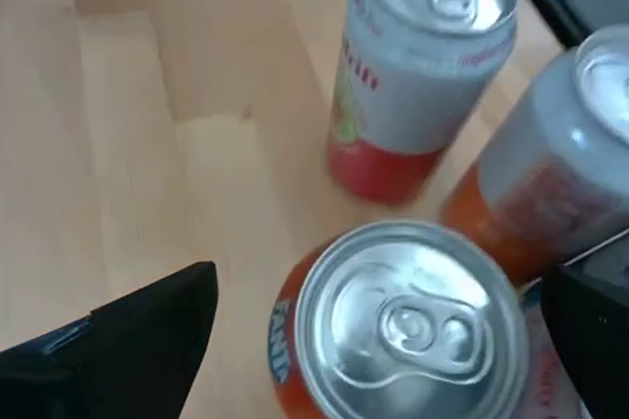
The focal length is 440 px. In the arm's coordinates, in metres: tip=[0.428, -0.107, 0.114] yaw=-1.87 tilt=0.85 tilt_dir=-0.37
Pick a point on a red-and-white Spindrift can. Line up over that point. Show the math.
Red-and-white Spindrift can: at (428, 36)
Spot straight below the gripper: (365, 286)
Error right in the image ≈ 0.025 m
Error up in the image ≈ 0.087 m
Image right, in the arm's axes = (cos(yaw), sin(yaw)) = (cos(-1.87), sin(-1.87)) = (-0.295, -0.956)
Image up, in the arm's axes = (-sin(yaw), cos(yaw)) = (0.956, -0.295)
Move = error right × image right + error up × image up = 0.025 × (-0.295, -0.956) + 0.087 × (0.956, -0.295) = (0.076, -0.050) m
Target = tip + move = (0.428, -0.107) + (0.076, -0.050) = (0.504, -0.157) m
Distance to move = √(0.076² + (-0.050)²) = 0.091 m
Lined up before the move (within 0.02 m)? 0.091 ≥ 0.02, so no
